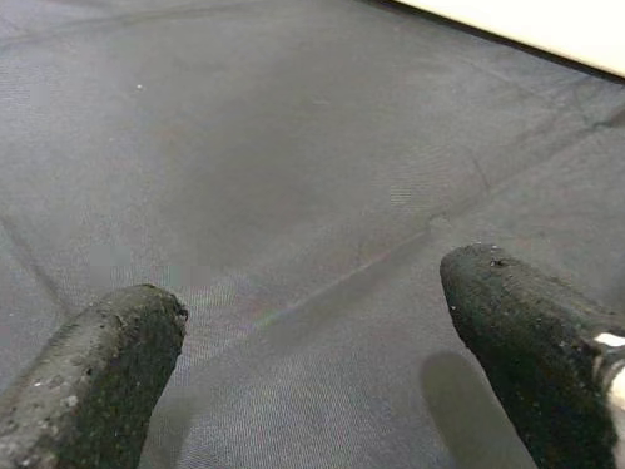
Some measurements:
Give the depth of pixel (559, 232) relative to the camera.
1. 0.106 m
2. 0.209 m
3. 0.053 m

2

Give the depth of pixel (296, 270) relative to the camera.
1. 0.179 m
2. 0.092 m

1

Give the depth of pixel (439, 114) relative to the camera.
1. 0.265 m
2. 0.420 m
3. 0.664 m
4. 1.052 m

1

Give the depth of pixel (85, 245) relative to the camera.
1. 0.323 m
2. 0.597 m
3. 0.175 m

3

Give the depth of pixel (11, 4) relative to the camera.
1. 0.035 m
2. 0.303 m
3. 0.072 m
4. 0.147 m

2

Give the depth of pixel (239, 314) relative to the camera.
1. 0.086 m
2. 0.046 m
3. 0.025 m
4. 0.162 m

4

